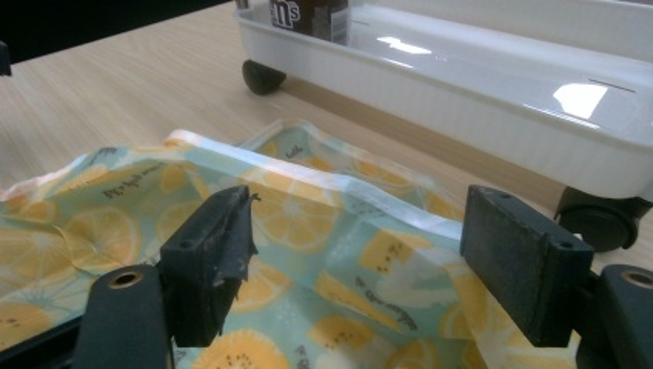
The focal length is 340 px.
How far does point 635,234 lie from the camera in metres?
0.170

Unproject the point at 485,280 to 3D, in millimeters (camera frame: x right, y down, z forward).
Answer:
(43, 26, 89)

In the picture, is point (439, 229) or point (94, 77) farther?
point (94, 77)

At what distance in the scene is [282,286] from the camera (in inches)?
6.91

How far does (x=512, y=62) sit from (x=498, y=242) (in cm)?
25.8

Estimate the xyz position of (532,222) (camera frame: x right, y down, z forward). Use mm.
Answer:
(47, 9, 75)

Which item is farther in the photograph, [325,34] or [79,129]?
[79,129]

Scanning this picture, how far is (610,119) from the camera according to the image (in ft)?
0.735

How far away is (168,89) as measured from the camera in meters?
0.350

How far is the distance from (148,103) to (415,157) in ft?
0.859

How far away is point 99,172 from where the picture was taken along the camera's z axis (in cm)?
17.0

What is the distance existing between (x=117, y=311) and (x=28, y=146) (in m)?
0.324

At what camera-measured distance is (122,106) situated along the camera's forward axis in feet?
1.074

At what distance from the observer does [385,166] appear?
7.83 inches

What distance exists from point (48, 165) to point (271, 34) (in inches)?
8.15

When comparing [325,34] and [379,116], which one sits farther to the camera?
[379,116]

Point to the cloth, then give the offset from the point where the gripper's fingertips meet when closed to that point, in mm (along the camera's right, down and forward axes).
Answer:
(339,231), offset (-3, 14, 34)

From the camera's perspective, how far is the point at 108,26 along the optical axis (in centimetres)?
76.5
